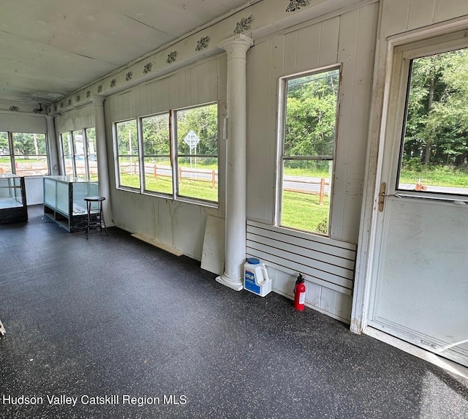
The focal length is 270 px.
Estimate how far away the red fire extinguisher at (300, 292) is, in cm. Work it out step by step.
Edges: (300, 273), (298, 310)
Physical size ≈ 33.7 cm
Size in pixels = sqrt((300 - 298)^2 + (310 - 273)^2) = 37 px
Depth = focal length * physical size / size in pixels = 270 * 33.7 / 37 = 245.9 cm
